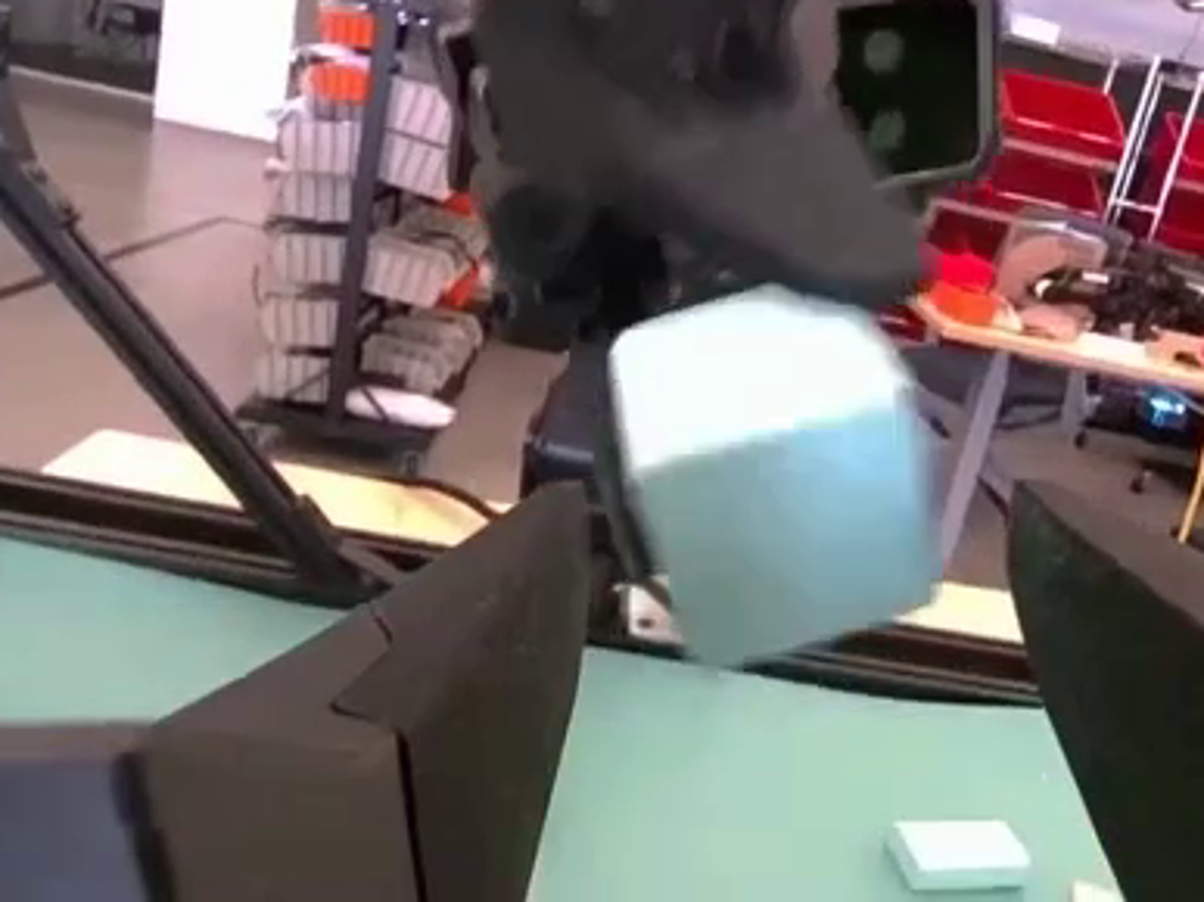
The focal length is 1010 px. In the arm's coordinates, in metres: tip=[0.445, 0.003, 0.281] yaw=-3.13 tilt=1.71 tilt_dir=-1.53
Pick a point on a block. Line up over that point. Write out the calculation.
Block: pixel (757, 483)
Going straight down, the gripper lands at: (797, 518)
Gap right in the image: about -0.006 m
Gap up in the image: about -0.002 m
Image right, in the arm's axes = (cos(yaw), sin(yaw)) = (cos(-3.13), sin(-3.13)) = (-1.000, -0.012)
Image up, in the arm's axes = (-sin(yaw), cos(yaw)) = (0.012, -1.000)
Move = gap right * image right + gap up * image up = -0.006 * (-1.000, -0.012) + (-0.002) * (0.012, -1.000) = (0.006, 0.002) m
Target = tip + move = (0.445, 0.003) + (0.006, 0.002) = (0.451, 0.005) m
Length of the move = sqrt(0.006^2 + 0.002^2) = 0.006 m
Lined up before moving (within 0.02 m)? 0.006 < 0.02, so yes
